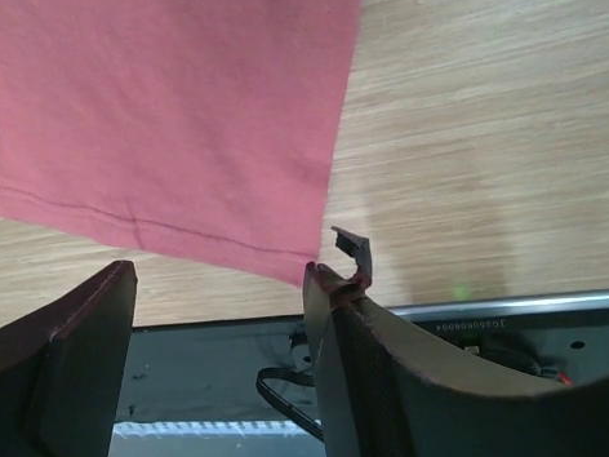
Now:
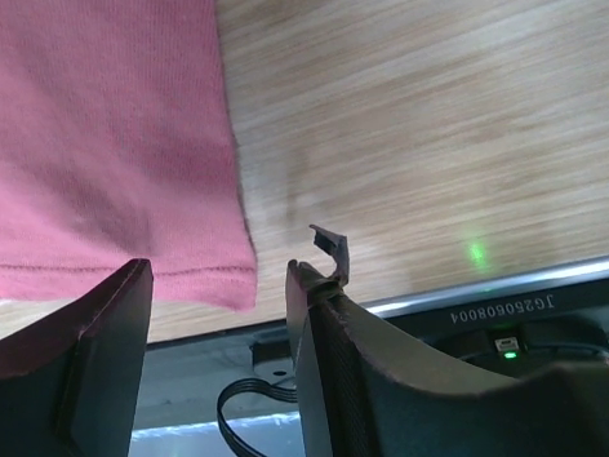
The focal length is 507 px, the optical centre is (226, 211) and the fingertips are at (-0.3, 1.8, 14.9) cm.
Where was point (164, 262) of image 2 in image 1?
[263, 240]
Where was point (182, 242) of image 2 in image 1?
[280, 227]
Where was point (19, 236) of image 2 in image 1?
[185, 204]
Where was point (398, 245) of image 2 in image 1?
[408, 259]
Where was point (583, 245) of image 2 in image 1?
[524, 282]
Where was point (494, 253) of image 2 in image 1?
[467, 278]
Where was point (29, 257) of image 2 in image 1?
[181, 220]
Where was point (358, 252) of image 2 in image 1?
[380, 259]
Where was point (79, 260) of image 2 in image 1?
[211, 228]
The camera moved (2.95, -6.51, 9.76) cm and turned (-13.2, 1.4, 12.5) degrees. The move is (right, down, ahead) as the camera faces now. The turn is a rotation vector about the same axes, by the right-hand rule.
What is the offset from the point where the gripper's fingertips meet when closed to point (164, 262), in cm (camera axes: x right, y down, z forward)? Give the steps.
In image 1: (263, 240)
Lens distortion: small
Corrected for the turn = (263, 240) rotated by (13.2, -1.4, -12.5) degrees = (244, 116)
Parallax in y = 116 − 262 = -146 px
Pixels from centre = 116 − 211 = -95 px
Depth = (focal length × move down − pixels from centre × move ahead) ÷ parallax = (507 × (-6.51) − (-95) × 9.76) ÷ (-146) = (-3300.57 − (-927.2)) ÷ (-146) = -2373.37 ÷ (-146) = 16.3 cm
Right of the camera = (x − centre x) × depth ÷ focal length = (164 − 226) × 16.3 ÷ 507 = -2.0 cm
Down from the camera = (y − centre y) × depth ÷ focal length = (262 − 211) × 16.3 ÷ 507 = 1.6 cm
From the fingertips = (right, down, depth) − fingertips = (-2.0, 1.6, 16.3) − (-0.3, 1.8, 14.9) = (-1.7, -0.2, 1.4) cm
Between the fingers? maybe
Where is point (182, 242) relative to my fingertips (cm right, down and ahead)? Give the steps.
In image 1: (280, 227)
Lens distortion: small
Corrected for the turn = (280, 227) rotated by (13.2, -1.4, -12.5) degrees = (258, 99)
Parallax in y = 99 − 242 = -143 px
Pixels from centre = 99 − 211 = -112 px
Depth = (focal length × move down − pixels from centre × move ahead) ÷ parallax = (507 × (-6.51) − (-112) × 9.76) ÷ (-143) = (-3300.57 − (-1093.12)) ÷ (-143) = -2207.45 ÷ (-143) = 15.4 cm
Right of the camera = (x − centre x) × depth ÷ focal length = (182 − 226) × 15.4 ÷ 507 = -1.3 cm
Down from the camera = (y − centre y) × depth ÷ focal length = (242 − 211) × 15.4 ÷ 507 = 0.9 cm
From the fingertips = (right, down, depth) − fingertips = (-1.3, 0.9, 15.4) − (-0.3, 1.8, 14.9) = (-1.0, -0.9, 0.5) cm
Between the fingers? maybe
